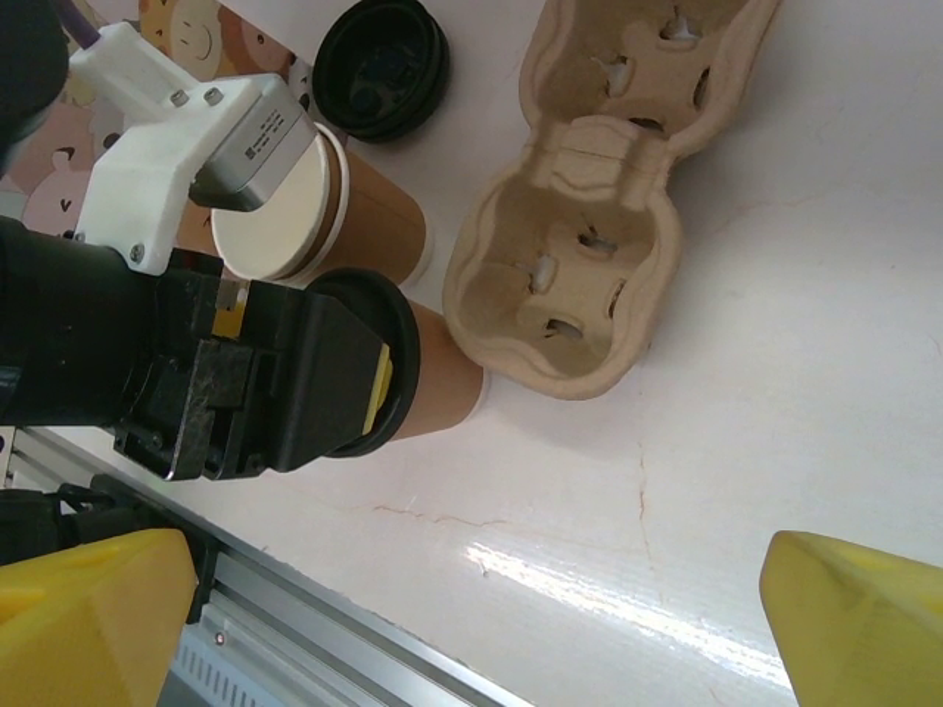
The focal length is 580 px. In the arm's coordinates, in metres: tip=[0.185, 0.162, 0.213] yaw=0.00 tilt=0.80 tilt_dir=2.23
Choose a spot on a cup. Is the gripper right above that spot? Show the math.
Cup: at (335, 214)
Where the gripper would land: (711, 479)
Offset right in the image ≈ -0.148 m
Offset up in the image ≈ 0.125 m
Image right, in the arm's axes = (cos(yaw), sin(yaw)) = (cos(0.00), sin(0.00)) = (1.000, 0.000)
Image up, in the arm's axes = (-sin(yaw), cos(yaw)) = (0.000, 1.000)
Move = offset right × image right + offset up × image up = -0.148 × (1.000, 0.000) + 0.125 × (0.000, 1.000) = (-0.148, 0.125) m
New position = tip + move = (0.185, 0.162) + (-0.148, 0.125) = (0.037, 0.287) m
Length of the move = √((-0.148)² + 0.125²) = 0.194 m
Lined up (within 0.02 m)? 0.194 ≥ 0.02, so no
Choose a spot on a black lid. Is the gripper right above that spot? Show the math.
Black lid: at (380, 67)
Where the gripper would land: (711, 479)
Offset right in the image ≈ -0.185 m
Offset up in the image ≈ 0.256 m
Image right, in the arm's axes = (cos(yaw), sin(yaw)) = (cos(0.00), sin(0.00)) = (1.000, 0.000)
Image up, in the arm's axes = (-sin(yaw), cos(yaw)) = (0.000, 1.000)
Move = offset right × image right + offset up × image up = -0.185 × (1.000, 0.000) + 0.256 × (0.000, 1.000) = (-0.185, 0.256) m
New position = tip + move = (0.185, 0.162) + (-0.185, 0.256) = (0.000, 0.418) m
Length of the move = √((-0.185)² + 0.256²) = 0.316 m
Lined up (within 0.02 m)? 0.316 ≥ 0.02, so no
